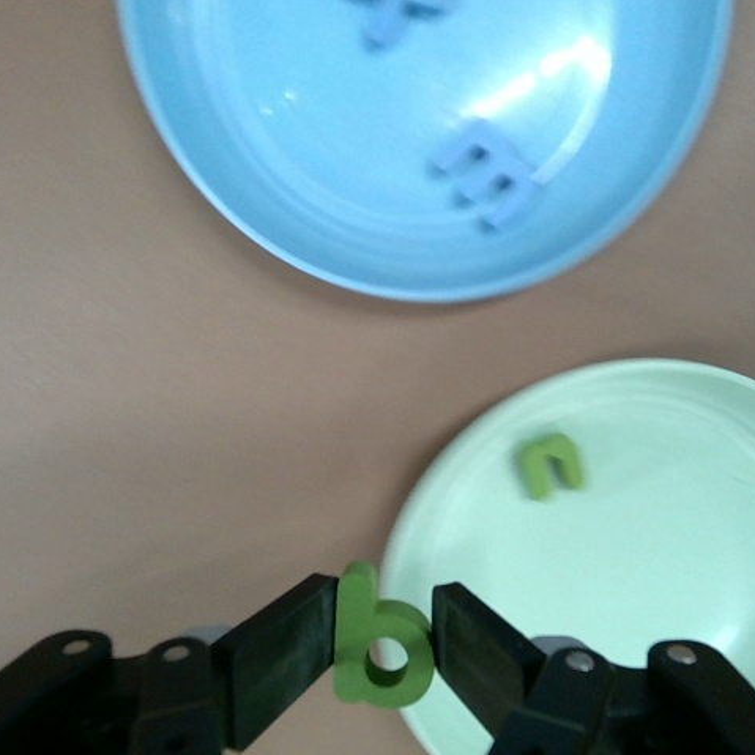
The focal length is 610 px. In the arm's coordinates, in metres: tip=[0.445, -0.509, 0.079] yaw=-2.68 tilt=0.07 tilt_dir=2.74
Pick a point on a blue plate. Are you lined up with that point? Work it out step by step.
Blue plate: pixel (418, 148)
Where the gripper would land: (387, 614)
Gap right in the image ≈ 0.014 m
Gap up in the image ≈ 0.139 m
Image right, in the arm's axes = (cos(yaw), sin(yaw)) = (cos(-2.68), sin(-2.68)) = (-0.895, -0.445)
Image up, in the arm's axes = (-sin(yaw), cos(yaw)) = (0.445, -0.895)
Move = gap right × image right + gap up × image up = 0.014 × (-0.895, -0.445) + 0.139 × (0.445, -0.895) = (0.049, -0.131) m
Goal = tip + move = (0.445, -0.509) + (0.049, -0.131) = (0.494, -0.640) m
Length of the move = √(0.049² + (-0.131)²) = 0.140 m
Lined up (within 0.02 m)? 0.140 ≥ 0.02, so no
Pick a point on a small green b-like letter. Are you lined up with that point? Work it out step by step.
Small green b-like letter: pixel (366, 620)
Where the gripper would land: (387, 614)
Gap right in the image ≈ -0.004 m
Gap up in the image ≈ 0.011 m
Image right, in the arm's axes = (cos(yaw), sin(yaw)) = (cos(-2.68), sin(-2.68)) = (-0.895, -0.445)
Image up, in the arm's axes = (-sin(yaw), cos(yaw)) = (0.445, -0.895)
Move = gap right × image right + gap up × image up = -0.004 × (-0.895, -0.445) + 0.011 × (0.445, -0.895) = (0.008, -0.008) m
Goal = tip + move = (0.445, -0.509) + (0.008, -0.008) = (0.453, -0.517) m
Length of the move = √(0.008² + (-0.008)²) = 0.011 m
Lined up (within 0.02 m)? 0.011 < 0.02, so yes
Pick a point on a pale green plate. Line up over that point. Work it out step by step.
Pale green plate: pixel (724, 527)
Where the gripper would land: (387, 614)
Gap right in the image ≈ 0.141 m
Gap up in the image ≈ -0.014 m (as if seen from straight overhead; perspective puts the point's pixel above the landing spot)
Image right, in the arm's axes = (cos(yaw), sin(yaw)) = (cos(-2.68), sin(-2.68)) = (-0.895, -0.445)
Image up, in the arm's axes = (-sin(yaw), cos(yaw)) = (0.445, -0.895)
Move = gap right × image right + gap up × image up = 0.141 × (-0.895, -0.445) + (-0.014) × (0.445, -0.895) = (-0.132, -0.050) m
Goal = tip + move = (0.445, -0.509) + (-0.132, -0.050) = (0.313, -0.559) m
Length of the move = √((-0.132)² + (-0.050)²) = 0.141 m
Lined up already (within 0.02 m)? 0.141 ≥ 0.02, so no
